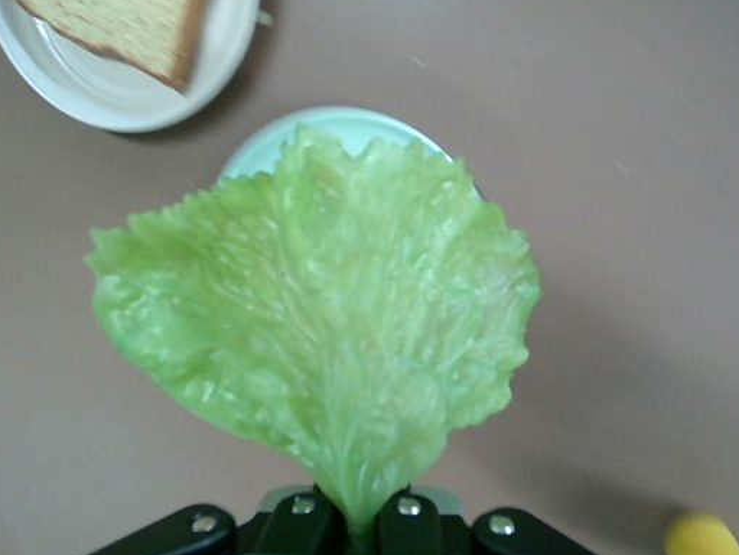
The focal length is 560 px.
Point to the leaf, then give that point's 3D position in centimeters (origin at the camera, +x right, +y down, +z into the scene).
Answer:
[319,318], at (-1.1, 0.9, 12.4)

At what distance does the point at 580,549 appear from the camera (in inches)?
4.00

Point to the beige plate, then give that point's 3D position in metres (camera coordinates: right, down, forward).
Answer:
[124,94], at (-0.168, -0.126, 0.392)

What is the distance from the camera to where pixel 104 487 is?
501 mm

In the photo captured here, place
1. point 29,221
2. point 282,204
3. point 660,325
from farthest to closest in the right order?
point 29,221
point 660,325
point 282,204

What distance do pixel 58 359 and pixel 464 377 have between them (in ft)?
1.47

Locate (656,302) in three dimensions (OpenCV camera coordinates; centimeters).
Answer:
(19.1, 1.7, 35.9)

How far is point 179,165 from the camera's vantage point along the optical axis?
0.41 metres

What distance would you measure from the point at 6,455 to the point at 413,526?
53.3 centimetres

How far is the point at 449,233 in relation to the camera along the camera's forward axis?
0.12 metres

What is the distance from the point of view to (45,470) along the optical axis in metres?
0.51

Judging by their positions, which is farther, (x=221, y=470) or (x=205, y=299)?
(x=221, y=470)

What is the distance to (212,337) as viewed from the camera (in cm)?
12.5

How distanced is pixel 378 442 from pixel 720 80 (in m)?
0.33

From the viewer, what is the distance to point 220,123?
1.302ft

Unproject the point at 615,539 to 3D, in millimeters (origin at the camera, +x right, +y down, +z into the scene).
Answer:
(183, 195, 405)

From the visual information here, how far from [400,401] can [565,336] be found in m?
0.28

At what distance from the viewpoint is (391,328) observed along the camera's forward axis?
0.12 m

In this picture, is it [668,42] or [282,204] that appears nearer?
[282,204]
